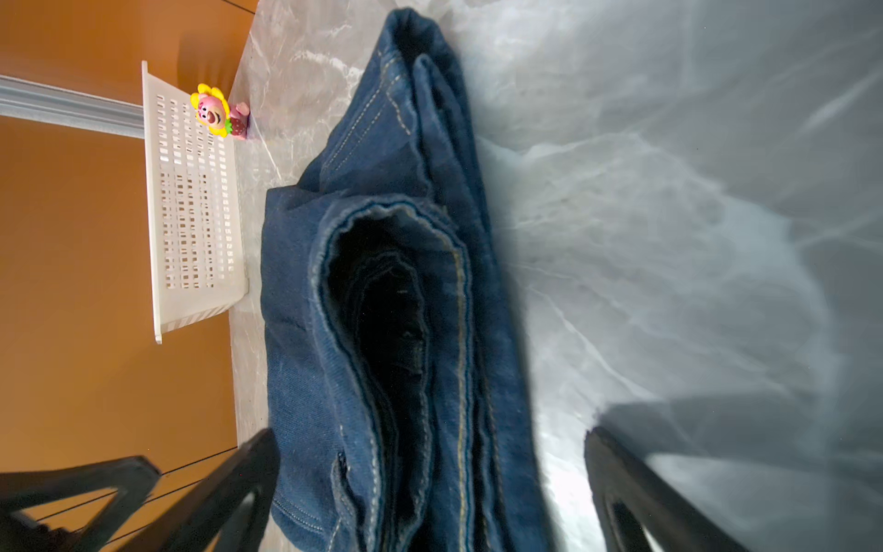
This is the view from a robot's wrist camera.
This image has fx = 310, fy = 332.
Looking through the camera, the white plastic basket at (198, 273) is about 410mm away.
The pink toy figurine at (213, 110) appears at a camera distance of 395mm.
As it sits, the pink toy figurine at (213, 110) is 54mm tall.
